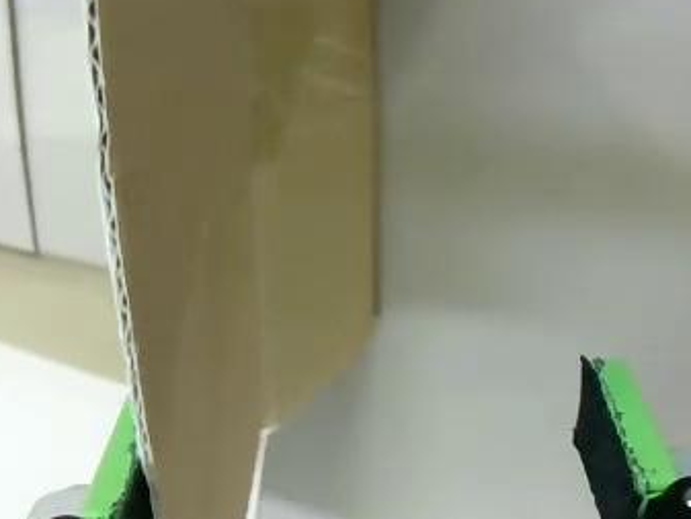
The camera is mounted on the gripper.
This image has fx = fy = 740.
depth reading for the spot at pixel (509, 236): 12.1 in.
depth at the spot at pixel (267, 195): 9.0 in.
the spot at pixel (341, 427) camera distance: 15.0 in.
distance camera to the spot at pixel (558, 175): 11.4 in.
the spot at pixel (345, 195) camera range: 11.6 in.
the spot at pixel (450, 130) distance from lens: 11.9 in.
depth to the spot at pixel (35, 411): 12.6 in.
